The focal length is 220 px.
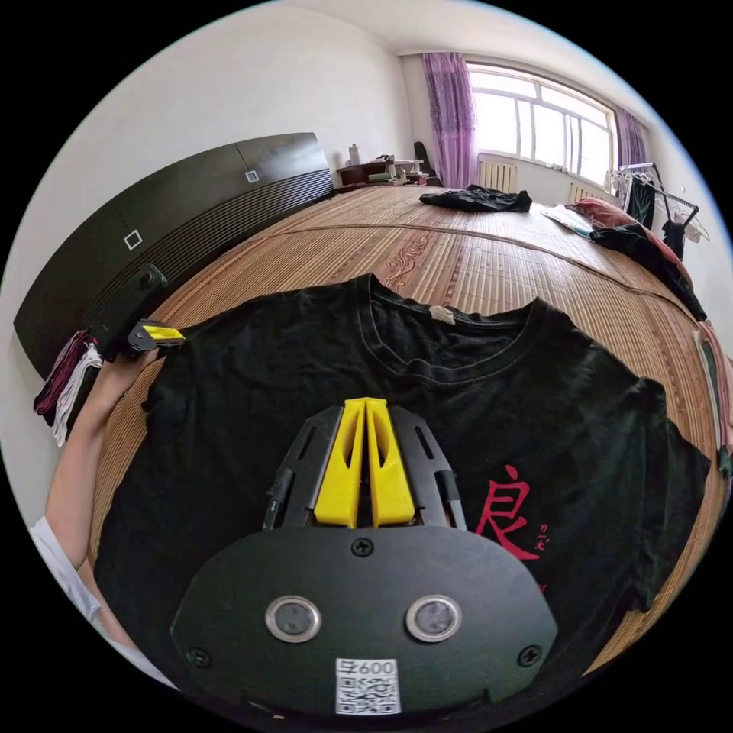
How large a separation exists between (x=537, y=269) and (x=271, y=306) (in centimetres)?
52.3

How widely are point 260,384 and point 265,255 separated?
54.4cm

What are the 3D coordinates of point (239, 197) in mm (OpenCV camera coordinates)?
(-789, -1109, 933)

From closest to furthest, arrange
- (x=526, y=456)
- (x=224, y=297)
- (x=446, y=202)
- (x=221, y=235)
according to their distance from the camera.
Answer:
(x=526, y=456) < (x=224, y=297) < (x=446, y=202) < (x=221, y=235)

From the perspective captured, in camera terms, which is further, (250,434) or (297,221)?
(297,221)

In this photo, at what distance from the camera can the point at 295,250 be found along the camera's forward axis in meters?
0.54

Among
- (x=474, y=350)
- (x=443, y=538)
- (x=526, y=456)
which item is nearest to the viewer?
(x=443, y=538)

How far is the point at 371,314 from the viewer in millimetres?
294

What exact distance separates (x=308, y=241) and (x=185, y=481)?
651mm

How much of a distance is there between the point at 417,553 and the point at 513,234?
702 millimetres

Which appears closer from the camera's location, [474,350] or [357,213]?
[474,350]

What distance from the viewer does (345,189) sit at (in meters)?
1.54

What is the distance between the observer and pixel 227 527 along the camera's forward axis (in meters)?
0.15

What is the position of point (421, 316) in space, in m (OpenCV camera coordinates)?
(0.076, -0.080, 0.283)

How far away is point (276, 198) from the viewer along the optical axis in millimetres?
1143

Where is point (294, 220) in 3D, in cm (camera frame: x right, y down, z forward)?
(-36.8, -79.7, 91.3)

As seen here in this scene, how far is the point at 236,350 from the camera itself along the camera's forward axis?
0.31 m

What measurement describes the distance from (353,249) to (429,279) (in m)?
0.23

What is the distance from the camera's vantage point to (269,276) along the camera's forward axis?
0.46 m

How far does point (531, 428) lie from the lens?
0.566 feet

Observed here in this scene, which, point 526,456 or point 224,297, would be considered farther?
point 224,297

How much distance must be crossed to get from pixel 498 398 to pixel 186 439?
38.3 centimetres

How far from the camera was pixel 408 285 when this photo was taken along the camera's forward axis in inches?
13.06
